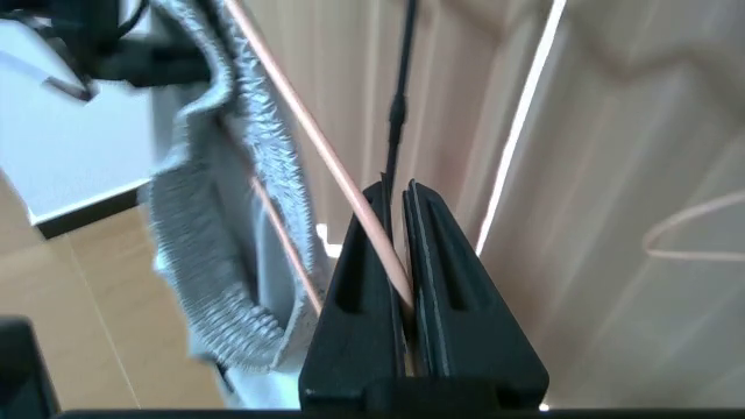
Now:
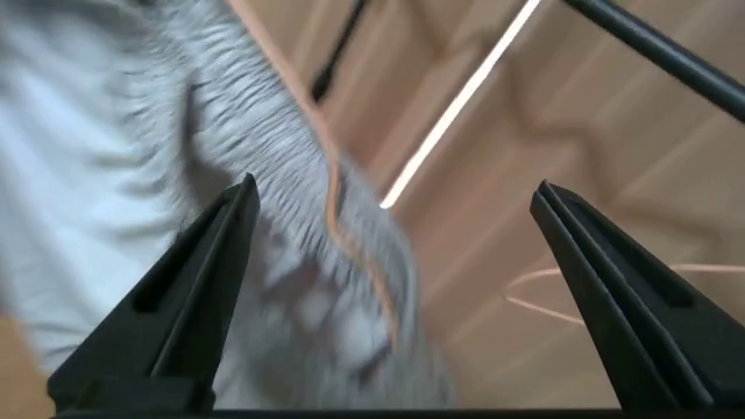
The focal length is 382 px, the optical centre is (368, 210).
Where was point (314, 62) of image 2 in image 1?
[385, 92]
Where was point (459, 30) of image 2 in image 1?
[510, 8]
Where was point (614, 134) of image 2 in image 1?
[729, 37]
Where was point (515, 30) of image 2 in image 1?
out of view
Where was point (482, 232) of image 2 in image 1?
[607, 192]
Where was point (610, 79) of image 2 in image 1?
out of view
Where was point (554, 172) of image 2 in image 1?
[668, 104]
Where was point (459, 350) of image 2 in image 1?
[626, 323]
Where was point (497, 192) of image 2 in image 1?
[609, 147]
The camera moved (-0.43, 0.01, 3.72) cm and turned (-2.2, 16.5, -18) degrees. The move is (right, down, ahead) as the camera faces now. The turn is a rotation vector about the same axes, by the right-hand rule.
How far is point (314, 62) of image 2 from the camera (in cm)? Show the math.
Same point in image 1: (385, 92)
Lens distortion: small
Without the rotation = (385, 92) rotated by (2.2, -16.5, 18) degrees = (314, 68)
Shift in y = 68 − 62 = 6 px, too small to triangulate
Estimated depth ≈ 83.3 cm
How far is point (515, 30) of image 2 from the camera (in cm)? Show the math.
Same point in image 1: out of view, so can't triangulate
Estimated depth ≈ 56.8 cm
